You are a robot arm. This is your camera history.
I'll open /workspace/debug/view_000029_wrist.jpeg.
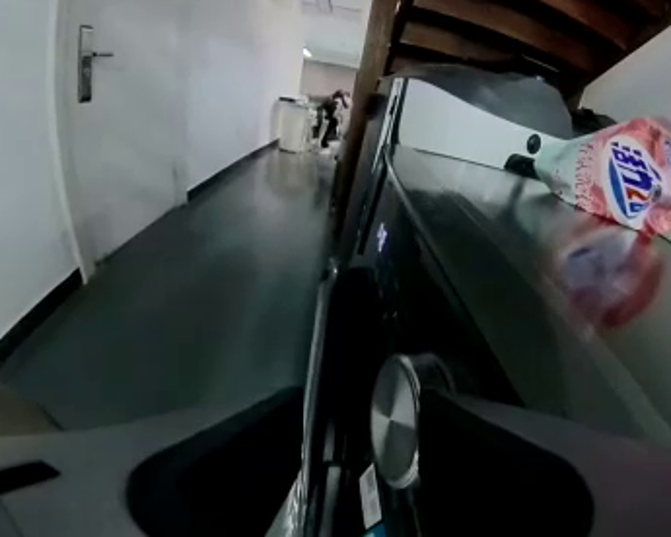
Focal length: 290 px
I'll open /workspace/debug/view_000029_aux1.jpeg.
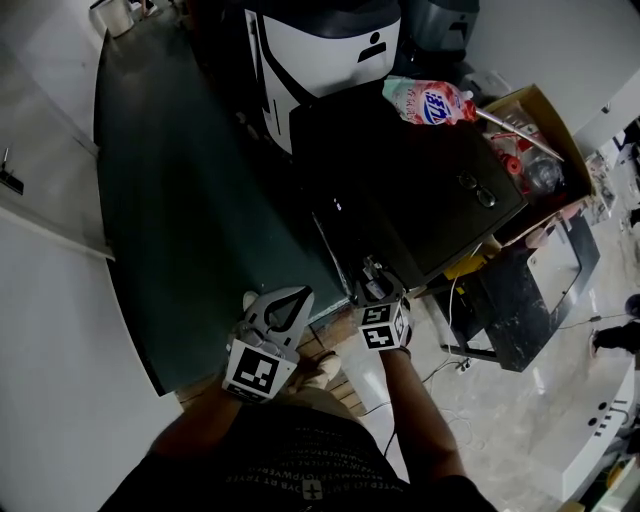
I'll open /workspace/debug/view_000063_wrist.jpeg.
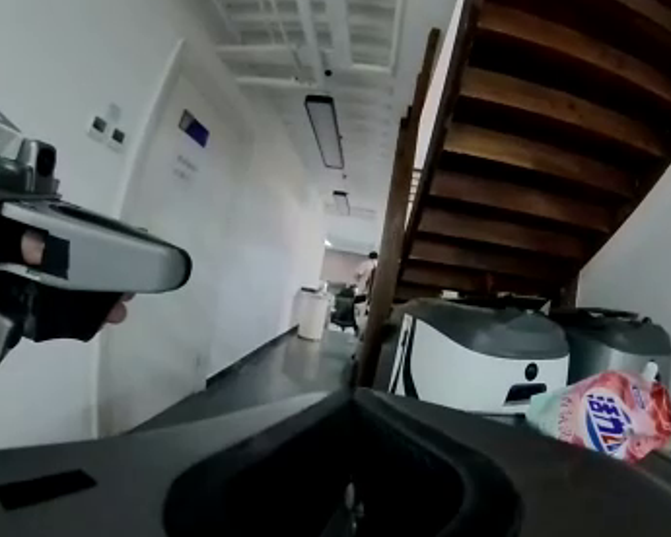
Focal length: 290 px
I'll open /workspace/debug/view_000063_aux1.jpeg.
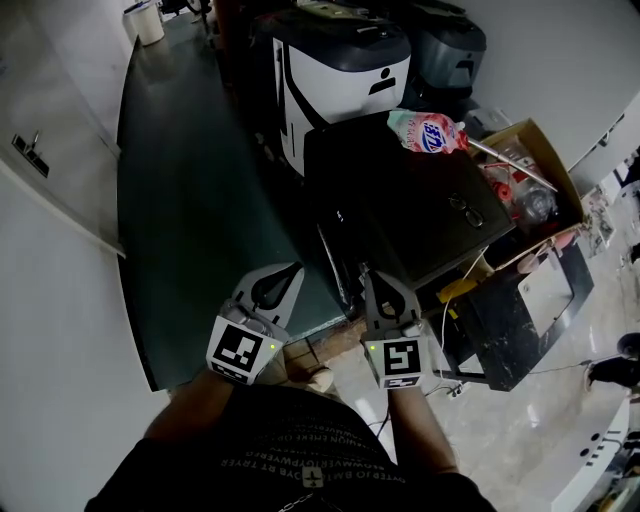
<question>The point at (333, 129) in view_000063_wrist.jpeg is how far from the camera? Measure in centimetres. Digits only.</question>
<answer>220</answer>
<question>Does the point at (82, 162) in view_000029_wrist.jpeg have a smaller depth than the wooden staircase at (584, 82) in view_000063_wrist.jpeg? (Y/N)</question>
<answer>N.</answer>
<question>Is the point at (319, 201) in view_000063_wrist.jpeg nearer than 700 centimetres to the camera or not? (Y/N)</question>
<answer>Y.</answer>
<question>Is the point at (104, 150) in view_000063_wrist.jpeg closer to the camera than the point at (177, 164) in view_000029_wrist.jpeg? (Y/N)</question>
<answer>Y.</answer>
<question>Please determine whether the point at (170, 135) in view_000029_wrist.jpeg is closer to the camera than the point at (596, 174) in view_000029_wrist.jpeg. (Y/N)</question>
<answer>N.</answer>
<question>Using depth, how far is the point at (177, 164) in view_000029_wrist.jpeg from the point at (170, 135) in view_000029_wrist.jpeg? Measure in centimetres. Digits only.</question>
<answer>24</answer>
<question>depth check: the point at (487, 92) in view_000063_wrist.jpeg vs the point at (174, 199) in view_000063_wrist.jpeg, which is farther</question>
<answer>point at (174, 199) in view_000063_wrist.jpeg</answer>
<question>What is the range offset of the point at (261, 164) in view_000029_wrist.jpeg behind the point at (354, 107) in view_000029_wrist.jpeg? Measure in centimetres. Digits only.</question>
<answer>182</answer>
